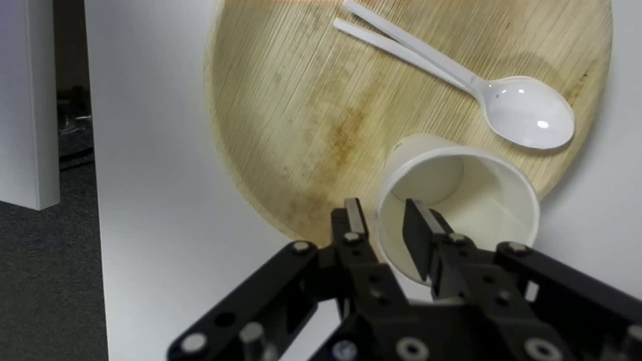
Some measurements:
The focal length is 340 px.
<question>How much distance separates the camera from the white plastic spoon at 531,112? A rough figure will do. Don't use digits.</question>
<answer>Two hundred nineteen millimetres.</answer>
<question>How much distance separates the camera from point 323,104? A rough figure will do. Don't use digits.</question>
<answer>Two hundred fifty-three millimetres.</answer>
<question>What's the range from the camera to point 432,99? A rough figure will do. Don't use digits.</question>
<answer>Two hundred forty-two millimetres.</answer>
